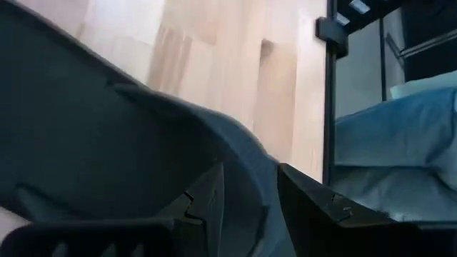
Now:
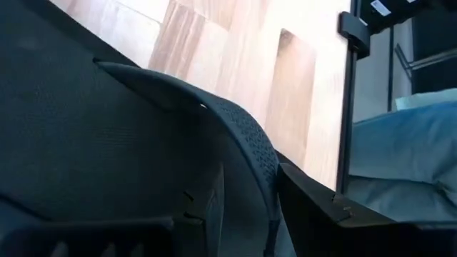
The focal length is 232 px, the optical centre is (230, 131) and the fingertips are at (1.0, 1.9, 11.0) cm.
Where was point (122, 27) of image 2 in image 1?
[120, 50]
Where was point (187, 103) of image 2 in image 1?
[181, 113]
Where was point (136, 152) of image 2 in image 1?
[140, 159]
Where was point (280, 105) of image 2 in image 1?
[265, 108]
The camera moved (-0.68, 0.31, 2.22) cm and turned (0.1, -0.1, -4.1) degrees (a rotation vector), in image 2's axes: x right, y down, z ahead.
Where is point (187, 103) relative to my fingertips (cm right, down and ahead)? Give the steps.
Same point in image 1: (181, 113)
Lens distortion: small
Without the rotation = (181, 113) rotated by (-0.1, 0.1, 4.1) degrees = (183, 110)
Shift in y = 110 - 103 = 7 px, too small to triangulate
Estimated depth ~ 13.8 cm
Right of the camera = (x - centre x) * depth / focal length = (187 - 230) * 13.8 / 232 = -2.6 cm
Down from the camera = (y - centre y) * depth / focal length = (103 - 131) * 13.8 / 232 = -1.7 cm
Offset = (right, down, depth) - fingertips = (-2.6, -1.7, 13.8) - (1.0, 1.9, 11.0) = (-3.6, -3.6, 2.8) cm
Would closing now pinch that exact spot? no
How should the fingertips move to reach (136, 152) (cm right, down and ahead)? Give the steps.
Same point in image 1: (140, 159)
Lens distortion: small
Without the rotation = (140, 159) rotated by (-0.1, 0.1, 4.1) degrees = (139, 153)
Shift in x = 139 - 136 = 3 px, too small to triangulate
Estimated depth ~ 13.0 cm
Right of the camera = (x - centre x) * depth / focal length = (136 - 230) * 13.0 / 232 = -5.3 cm
Down from the camera = (y - centre y) * depth / focal length = (152 - 131) * 13.0 / 232 = 1.2 cm
Offset = (right, down, depth) - fingertips = (-5.3, 1.2, 13.0) - (1.0, 1.9, 11.0) = (-6.3, -0.7, 2.0) cm
Would closing now pinch that exact spot? no
